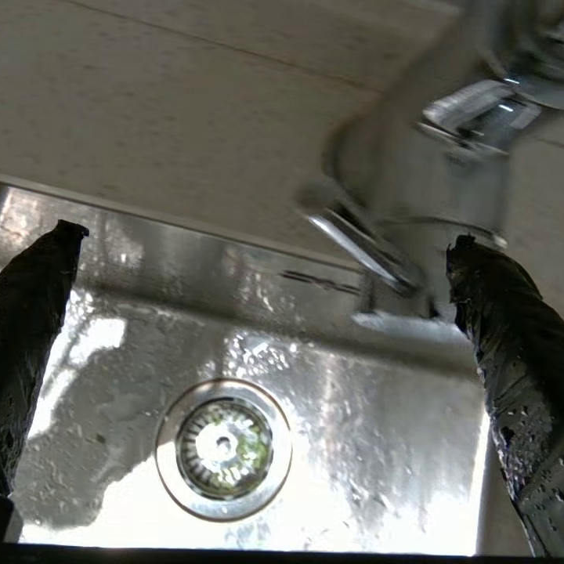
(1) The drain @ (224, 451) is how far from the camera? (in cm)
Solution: about 44.7 cm
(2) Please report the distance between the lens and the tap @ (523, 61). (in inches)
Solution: about 5.6 in
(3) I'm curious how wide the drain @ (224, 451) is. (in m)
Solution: about 0.118 m
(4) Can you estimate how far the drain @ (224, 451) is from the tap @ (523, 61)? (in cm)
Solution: about 37.6 cm
